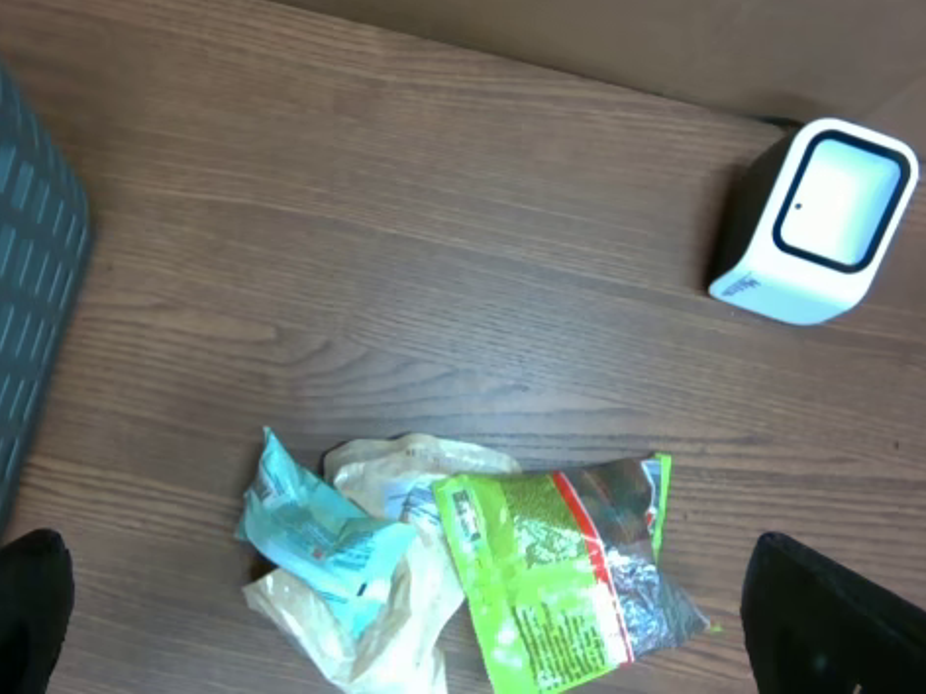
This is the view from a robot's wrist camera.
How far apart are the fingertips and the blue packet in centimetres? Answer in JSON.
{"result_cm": 28.9}

